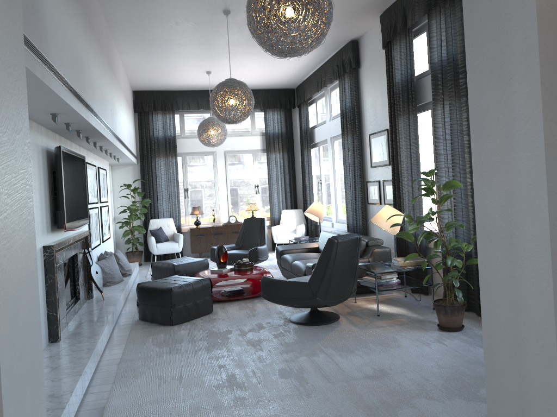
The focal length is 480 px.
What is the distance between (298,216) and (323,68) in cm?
303

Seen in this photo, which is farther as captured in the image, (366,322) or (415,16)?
(415,16)

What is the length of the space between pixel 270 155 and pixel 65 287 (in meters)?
5.84

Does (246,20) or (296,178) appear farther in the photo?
(296,178)

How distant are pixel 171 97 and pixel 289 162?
2.65 m

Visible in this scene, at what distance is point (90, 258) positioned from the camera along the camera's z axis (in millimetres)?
5381

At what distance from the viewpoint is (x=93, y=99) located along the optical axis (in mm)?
4240

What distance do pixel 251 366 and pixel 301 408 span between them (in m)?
0.76

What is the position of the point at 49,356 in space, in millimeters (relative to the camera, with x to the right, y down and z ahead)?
(-1638, 1200, 3451)

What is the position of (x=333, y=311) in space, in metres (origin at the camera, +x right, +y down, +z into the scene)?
(0.54, 1.21, 4.76)

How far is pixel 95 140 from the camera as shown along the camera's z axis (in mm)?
5181

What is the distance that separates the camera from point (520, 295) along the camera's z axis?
4.36ft

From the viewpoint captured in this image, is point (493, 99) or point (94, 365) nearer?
point (493, 99)

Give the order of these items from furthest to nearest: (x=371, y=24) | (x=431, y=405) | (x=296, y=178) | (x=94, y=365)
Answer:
(x=296, y=178), (x=371, y=24), (x=94, y=365), (x=431, y=405)

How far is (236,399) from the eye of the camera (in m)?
2.86

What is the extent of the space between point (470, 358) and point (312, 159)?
6.56m

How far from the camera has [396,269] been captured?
15.3 feet

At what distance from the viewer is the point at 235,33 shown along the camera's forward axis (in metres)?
6.26

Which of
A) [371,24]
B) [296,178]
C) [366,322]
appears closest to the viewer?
[366,322]

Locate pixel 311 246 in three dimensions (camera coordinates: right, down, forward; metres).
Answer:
(0.46, 0.81, 6.81)

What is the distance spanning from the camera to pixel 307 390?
2921 millimetres

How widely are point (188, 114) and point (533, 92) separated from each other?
28.8 ft

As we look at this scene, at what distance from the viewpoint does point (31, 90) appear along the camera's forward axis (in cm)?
270
